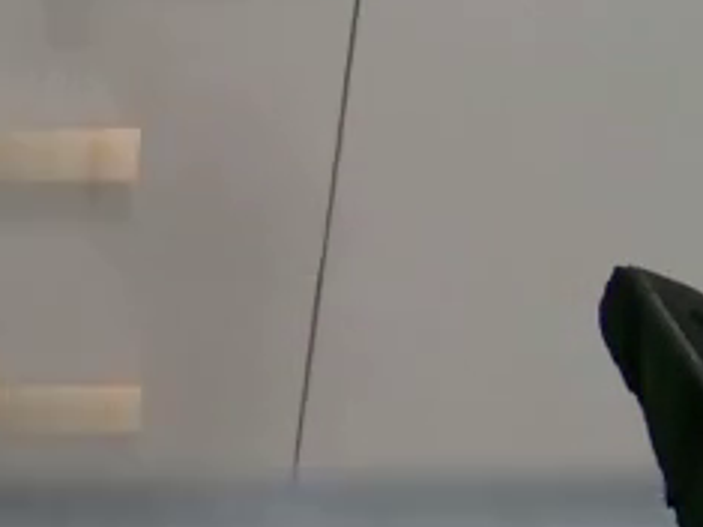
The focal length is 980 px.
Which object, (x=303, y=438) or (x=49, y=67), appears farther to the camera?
(x=303, y=438)

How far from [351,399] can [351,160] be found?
25.3 centimetres

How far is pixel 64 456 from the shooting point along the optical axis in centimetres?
87.4

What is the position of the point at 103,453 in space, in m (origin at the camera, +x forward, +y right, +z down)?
(0.876, -0.230, 0.175)

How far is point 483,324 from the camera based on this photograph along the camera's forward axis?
0.86 meters

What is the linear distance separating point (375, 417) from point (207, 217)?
280mm

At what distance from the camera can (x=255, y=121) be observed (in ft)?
2.25

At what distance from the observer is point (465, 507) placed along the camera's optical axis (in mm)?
987

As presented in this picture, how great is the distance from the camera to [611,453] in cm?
100.9

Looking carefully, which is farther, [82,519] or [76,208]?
[82,519]

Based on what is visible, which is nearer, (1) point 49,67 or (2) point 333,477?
(1) point 49,67

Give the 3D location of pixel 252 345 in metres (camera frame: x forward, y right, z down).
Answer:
(0.819, -0.085, 0.069)

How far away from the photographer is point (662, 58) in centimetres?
72.9

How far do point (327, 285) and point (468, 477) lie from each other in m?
0.30

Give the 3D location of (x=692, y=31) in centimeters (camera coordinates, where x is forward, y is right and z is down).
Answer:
(72.0, 22.2, -15.5)

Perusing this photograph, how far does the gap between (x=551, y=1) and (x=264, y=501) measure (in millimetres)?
528

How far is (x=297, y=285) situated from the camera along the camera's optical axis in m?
0.79

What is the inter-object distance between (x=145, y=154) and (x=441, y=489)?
1.609 feet

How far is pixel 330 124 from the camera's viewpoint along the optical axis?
2.298 ft

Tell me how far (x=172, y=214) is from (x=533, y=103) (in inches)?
10.51

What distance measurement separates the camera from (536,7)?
26.84 inches
